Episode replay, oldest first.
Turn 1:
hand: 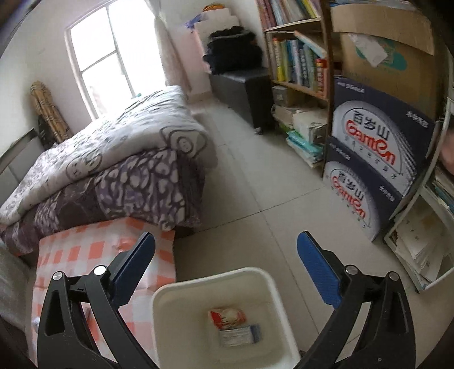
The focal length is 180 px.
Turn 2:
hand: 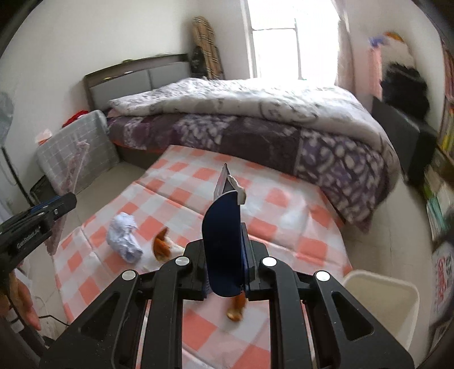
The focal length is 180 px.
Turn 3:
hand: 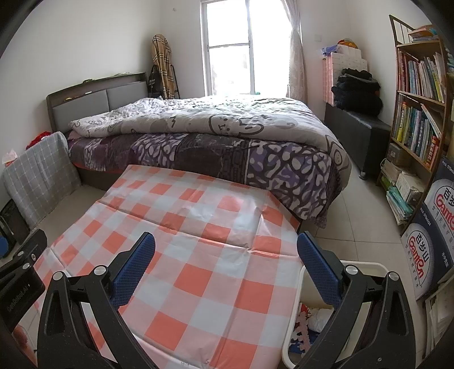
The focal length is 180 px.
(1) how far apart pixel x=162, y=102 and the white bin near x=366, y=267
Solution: 2.220 m.
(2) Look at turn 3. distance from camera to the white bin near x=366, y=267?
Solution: 0.248 m.
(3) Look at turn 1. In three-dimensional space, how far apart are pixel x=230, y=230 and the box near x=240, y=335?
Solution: 0.379 m.
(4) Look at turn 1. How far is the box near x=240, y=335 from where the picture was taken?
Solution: 0.330 m.
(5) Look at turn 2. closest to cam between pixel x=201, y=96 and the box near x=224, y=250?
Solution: The box near x=224, y=250.
